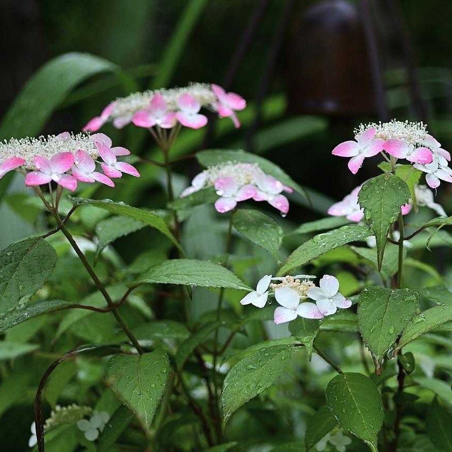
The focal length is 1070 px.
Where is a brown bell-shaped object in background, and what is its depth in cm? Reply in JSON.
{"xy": [328, 63], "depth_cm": 111.1}
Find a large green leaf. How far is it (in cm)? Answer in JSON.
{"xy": [193, 274], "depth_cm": 64.2}
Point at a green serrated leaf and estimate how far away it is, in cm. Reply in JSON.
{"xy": [131, 213], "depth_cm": 65.3}
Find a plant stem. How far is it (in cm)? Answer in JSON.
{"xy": [97, 282], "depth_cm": 65.3}
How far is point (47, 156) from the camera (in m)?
0.64
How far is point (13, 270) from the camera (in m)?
0.62
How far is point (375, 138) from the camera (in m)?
0.64
